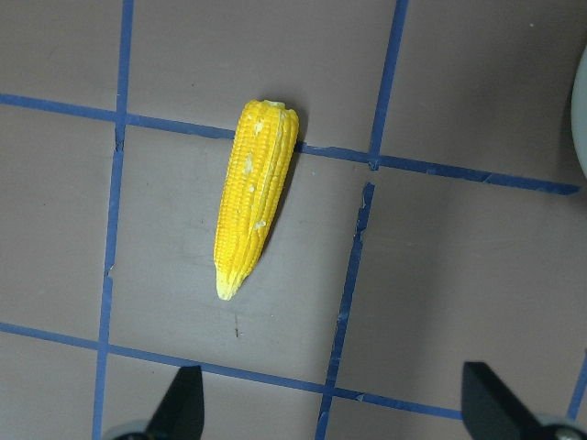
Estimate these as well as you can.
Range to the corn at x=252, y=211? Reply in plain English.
The camera sees the corn at x=252, y=211 at a depth of 0.359 metres.
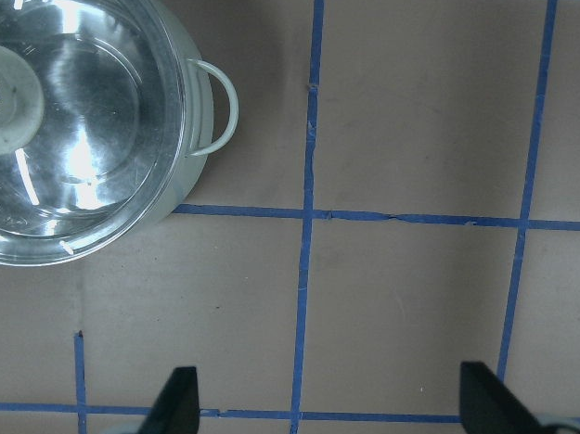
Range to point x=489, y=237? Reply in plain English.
The camera sees point x=489, y=237 at a depth of 0.466 metres.
